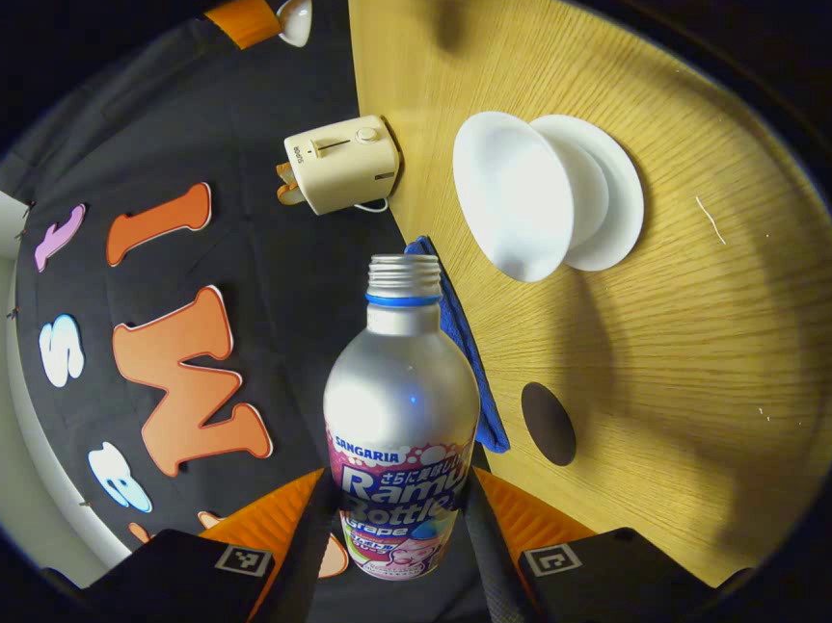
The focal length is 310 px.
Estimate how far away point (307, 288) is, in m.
0.541
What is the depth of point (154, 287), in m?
0.506
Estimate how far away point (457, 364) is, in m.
0.105
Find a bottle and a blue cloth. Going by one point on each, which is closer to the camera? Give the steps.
Bottle: at (399, 389), depth ≈ 9.5 cm
Blue cloth: at (490, 434), depth ≈ 42.6 cm
Depths: 9.5 < 42.6
Closer: bottle
